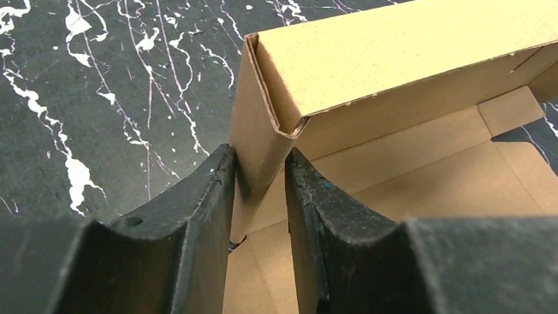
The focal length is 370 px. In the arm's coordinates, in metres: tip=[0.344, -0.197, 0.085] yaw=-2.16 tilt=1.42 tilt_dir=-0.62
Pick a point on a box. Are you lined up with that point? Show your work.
Box: at (385, 87)
Where the gripper would land if it went straight down: (258, 156)
Offset right in the image ≈ 0.024 m
Offset up in the image ≈ -0.005 m (measured in the arm's xy plane; from this camera angle, the point appears above the landing spot)
Image right, in the arm's axes = (cos(yaw), sin(yaw)) = (cos(-2.16), sin(-2.16)) = (-0.556, -0.831)
Image up, in the arm's axes = (-sin(yaw), cos(yaw)) = (0.831, -0.556)
Move = offset right × image right + offset up × image up = 0.024 × (-0.556, -0.831) + (-0.005) × (0.831, -0.556) = (-0.017, -0.017) m
New position = tip + move = (0.344, -0.197) + (-0.017, -0.017) = (0.327, -0.214) m
Length of the move = √((-0.017)² + (-0.017)²) = 0.024 m
Lined up (within 0.02 m)? 0.024 ≥ 0.02, so no
